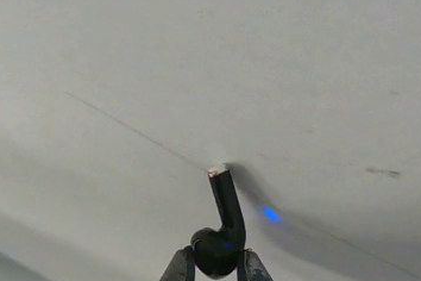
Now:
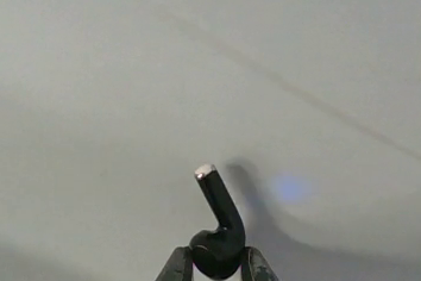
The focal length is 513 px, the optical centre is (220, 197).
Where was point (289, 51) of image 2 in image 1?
[169, 125]
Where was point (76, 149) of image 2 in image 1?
[57, 176]
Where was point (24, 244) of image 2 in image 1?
[48, 232]
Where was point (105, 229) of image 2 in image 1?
[94, 231]
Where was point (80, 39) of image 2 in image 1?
[32, 104]
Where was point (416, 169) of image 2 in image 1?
[299, 225]
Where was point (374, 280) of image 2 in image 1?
out of view
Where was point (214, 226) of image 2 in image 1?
moved
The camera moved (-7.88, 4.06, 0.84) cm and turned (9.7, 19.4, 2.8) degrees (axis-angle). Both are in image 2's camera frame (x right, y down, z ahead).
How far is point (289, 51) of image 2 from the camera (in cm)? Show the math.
Match in image 1: (169, 125)
Lens distortion: small
With the camera's turn undone = (169, 125) rotated by (-9.7, -19.4, -2.8) degrees = (-21, 218)
Shift in x = -21 - 289 = -310 px
Pixels from centre = -21 - 220 = -241 px
Depth = (focal length * move right - pixels from centre * move ahead) / shift = (513 * (-7.88) - (-241) * 0.84) / (-310) = (-4042.44 - (-202.44)) / (-310) = -3840 / (-310) = 12.4 cm
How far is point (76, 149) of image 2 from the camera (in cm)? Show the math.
Match in image 1: (57, 176)
Lens distortion: small
With the camera's turn undone = (57, 176) rotated by (-9.7, -19.4, -2.8) degrees = (-169, 283)
Shift in x = -169 - 76 = -245 px
Pixels from centre = -169 - 220 = -389 px
Depth = (focal length * move right - pixels from centre * move ahead) / shift = (513 * (-7.88) - (-389) * 0.84) / (-245) = (-4042.44 - (-326.76)) / (-245) = -3715.68 / (-245) = 15.2 cm
